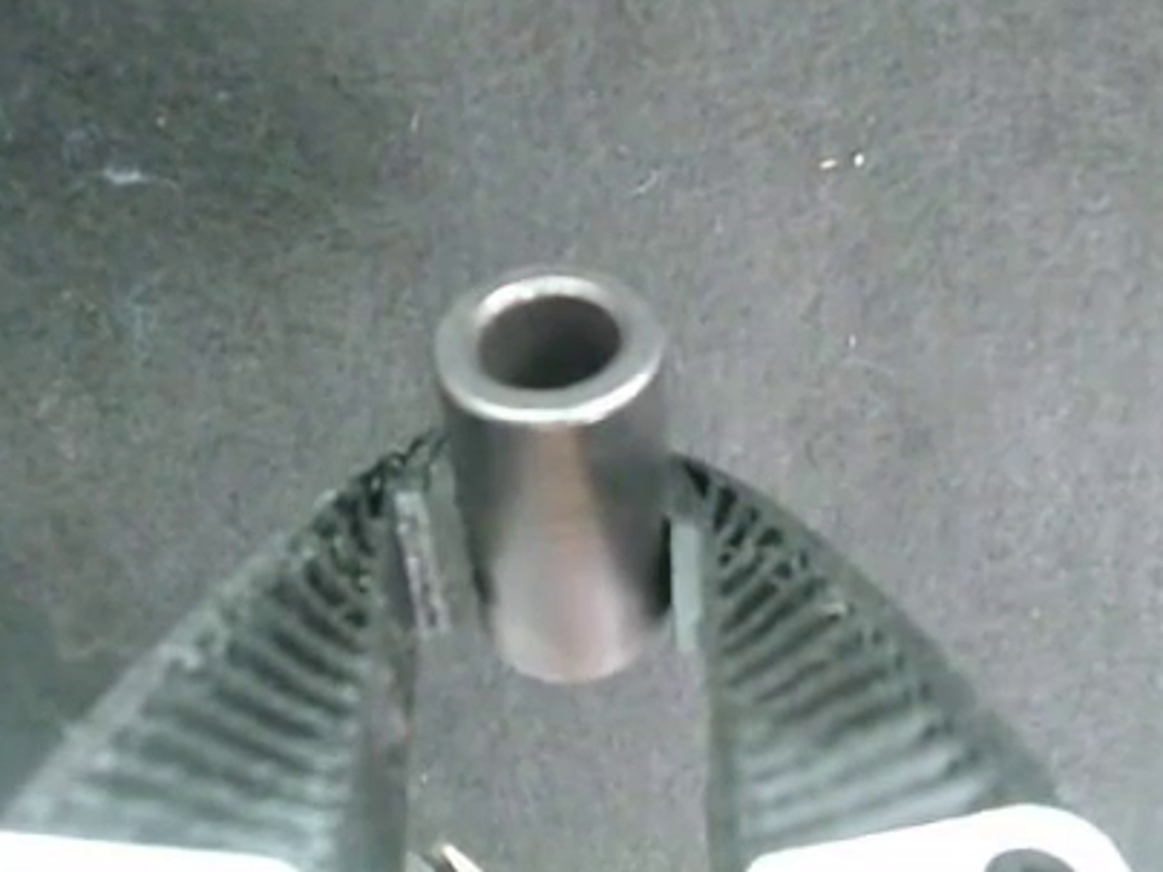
[request] How wide does the sleeve at (551, 459) measure (millimeters)?
[reply] 18 mm.
[request] What's the depth of the sleeve at (551, 459) in this frame?
Options: 48 mm | 22 mm | 104 mm
[reply] 104 mm
